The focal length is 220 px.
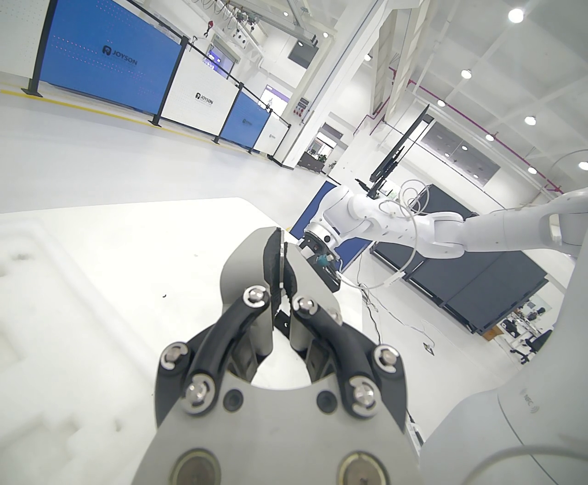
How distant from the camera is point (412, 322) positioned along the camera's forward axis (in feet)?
9.639

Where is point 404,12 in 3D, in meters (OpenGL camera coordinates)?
(3.131, 5.962, -5.037)

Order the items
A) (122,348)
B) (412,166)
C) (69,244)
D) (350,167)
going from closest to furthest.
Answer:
(122,348)
(69,244)
(412,166)
(350,167)

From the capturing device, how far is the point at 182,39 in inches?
103.35

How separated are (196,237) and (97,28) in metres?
2.925

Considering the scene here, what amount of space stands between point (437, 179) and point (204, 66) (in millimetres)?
6775

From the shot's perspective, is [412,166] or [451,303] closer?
[451,303]

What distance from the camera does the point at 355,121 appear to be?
290.41 inches

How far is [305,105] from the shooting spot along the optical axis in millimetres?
5732

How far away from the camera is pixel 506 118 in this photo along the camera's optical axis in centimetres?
542.4

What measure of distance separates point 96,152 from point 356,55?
6226 millimetres

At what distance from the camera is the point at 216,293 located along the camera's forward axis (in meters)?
0.395

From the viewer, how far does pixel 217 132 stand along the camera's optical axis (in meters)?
4.252

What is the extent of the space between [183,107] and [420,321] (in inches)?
188.95

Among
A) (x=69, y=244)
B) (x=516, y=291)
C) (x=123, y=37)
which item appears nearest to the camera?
(x=69, y=244)

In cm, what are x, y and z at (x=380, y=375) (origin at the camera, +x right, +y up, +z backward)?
(3.2, -4.2, -7.0)

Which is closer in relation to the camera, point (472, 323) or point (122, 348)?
point (122, 348)

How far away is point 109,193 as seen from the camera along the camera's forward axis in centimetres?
138.9

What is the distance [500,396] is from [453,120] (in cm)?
866.5

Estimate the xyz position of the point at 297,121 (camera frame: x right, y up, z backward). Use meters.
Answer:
(0.457, 3.410, -5.933)

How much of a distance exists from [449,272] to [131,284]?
16.444ft

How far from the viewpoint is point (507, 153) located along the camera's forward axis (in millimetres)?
6080

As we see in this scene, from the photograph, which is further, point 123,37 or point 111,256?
point 123,37
